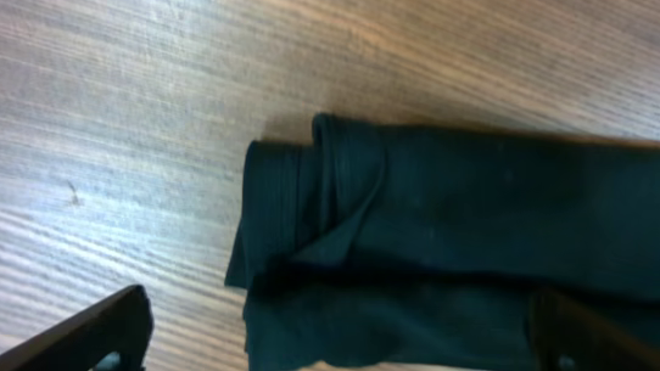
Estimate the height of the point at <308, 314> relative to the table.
18mm
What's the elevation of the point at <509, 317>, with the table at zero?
16mm
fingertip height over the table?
93mm
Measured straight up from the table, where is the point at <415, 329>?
17mm
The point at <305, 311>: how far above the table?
18mm
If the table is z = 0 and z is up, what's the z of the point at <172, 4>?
0mm
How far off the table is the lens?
173mm
